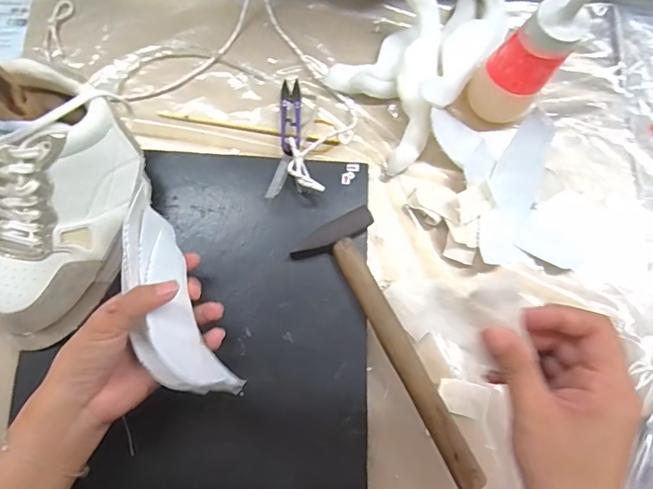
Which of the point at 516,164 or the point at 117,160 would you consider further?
the point at 516,164

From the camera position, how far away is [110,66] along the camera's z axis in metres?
0.469

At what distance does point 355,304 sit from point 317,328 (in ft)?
0.135

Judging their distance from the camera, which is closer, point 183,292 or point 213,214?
point 183,292

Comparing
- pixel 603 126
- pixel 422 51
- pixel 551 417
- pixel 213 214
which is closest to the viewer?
pixel 551 417

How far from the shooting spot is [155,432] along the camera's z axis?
1.205 ft

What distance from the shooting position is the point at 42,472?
29.0 centimetres

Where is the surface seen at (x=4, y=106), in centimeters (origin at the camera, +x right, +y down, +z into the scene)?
(-22.5, -9.7, 30.0)

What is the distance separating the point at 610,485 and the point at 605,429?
0.029 metres

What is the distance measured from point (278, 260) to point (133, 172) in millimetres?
148

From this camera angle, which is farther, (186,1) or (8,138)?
(186,1)

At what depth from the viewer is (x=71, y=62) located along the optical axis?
467 millimetres

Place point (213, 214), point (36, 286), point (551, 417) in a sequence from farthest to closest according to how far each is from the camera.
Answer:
point (213, 214) → point (36, 286) → point (551, 417)

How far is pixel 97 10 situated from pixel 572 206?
549 millimetres

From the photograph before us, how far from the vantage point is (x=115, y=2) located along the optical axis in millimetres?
490

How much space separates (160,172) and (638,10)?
0.564 metres

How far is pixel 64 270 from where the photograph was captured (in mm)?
354

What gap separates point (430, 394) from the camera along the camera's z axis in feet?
1.298

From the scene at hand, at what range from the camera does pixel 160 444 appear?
0.367 meters

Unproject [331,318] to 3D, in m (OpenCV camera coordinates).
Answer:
(0.004, 0.066, 0.409)

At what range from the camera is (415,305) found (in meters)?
0.440

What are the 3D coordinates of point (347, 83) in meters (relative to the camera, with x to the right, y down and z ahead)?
(0.021, -0.168, 0.475)

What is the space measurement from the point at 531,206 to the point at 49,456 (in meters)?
0.466
